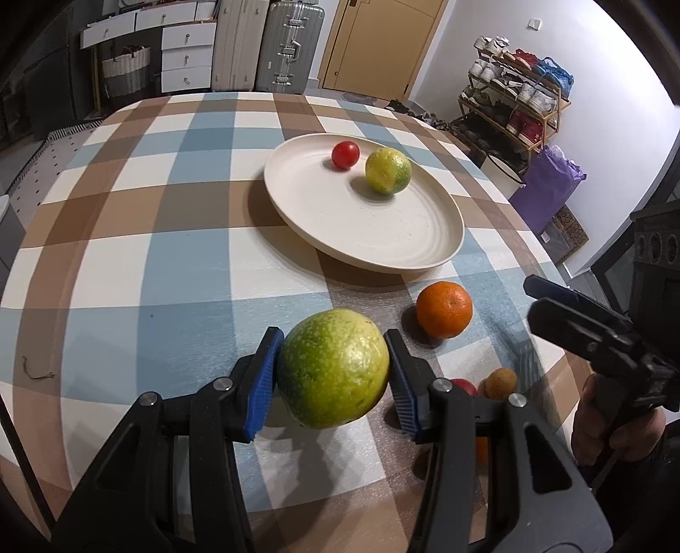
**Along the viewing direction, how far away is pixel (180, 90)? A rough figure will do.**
~1.21 m.

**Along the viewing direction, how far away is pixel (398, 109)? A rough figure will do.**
~1.79 m.

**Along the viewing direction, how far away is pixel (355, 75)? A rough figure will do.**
~1.88 m.

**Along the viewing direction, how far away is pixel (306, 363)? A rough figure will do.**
~0.09 m.

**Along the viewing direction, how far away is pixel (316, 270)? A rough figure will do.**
~0.19 m.

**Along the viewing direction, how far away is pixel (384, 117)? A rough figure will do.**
~0.46 m.

